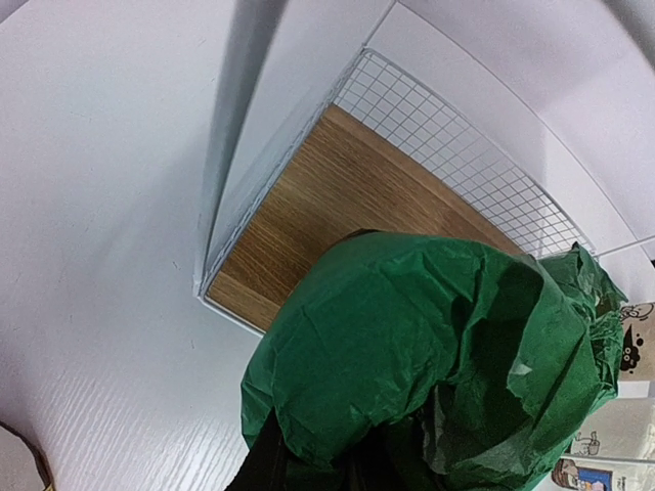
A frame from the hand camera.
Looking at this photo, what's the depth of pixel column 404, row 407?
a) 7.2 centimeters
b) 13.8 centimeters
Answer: a
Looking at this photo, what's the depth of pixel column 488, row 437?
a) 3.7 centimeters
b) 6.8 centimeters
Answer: b
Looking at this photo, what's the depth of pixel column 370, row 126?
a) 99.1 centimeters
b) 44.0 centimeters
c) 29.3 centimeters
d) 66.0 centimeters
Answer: c
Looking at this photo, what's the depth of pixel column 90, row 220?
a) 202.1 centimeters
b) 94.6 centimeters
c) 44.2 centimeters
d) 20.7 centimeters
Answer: d
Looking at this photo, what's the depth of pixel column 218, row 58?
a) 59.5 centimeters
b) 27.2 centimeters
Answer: b
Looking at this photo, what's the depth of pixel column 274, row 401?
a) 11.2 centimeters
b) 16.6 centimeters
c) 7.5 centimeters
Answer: c
